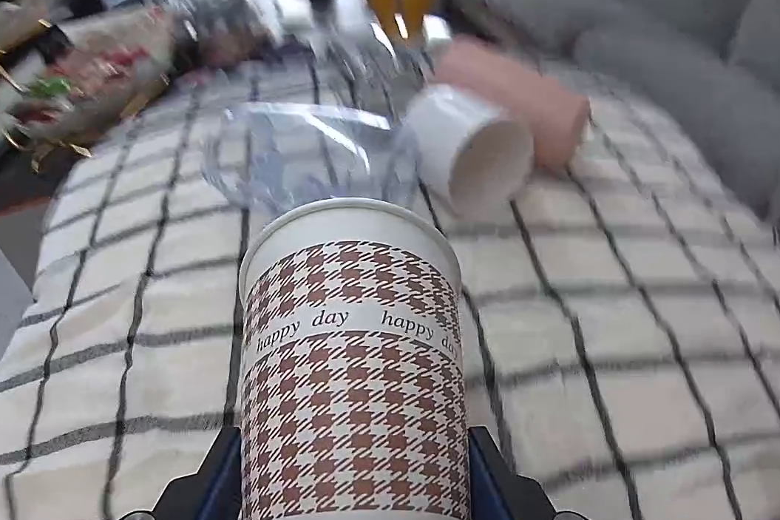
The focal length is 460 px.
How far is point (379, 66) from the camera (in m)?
0.302
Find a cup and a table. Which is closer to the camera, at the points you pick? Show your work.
Cup: at (353, 390), depth ≈ 9.2 cm
Table: at (654, 382), depth ≈ 18.7 cm
Comparison: 9.2 < 18.7
Closer to the camera: cup
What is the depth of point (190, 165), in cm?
33.1
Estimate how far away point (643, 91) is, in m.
0.678
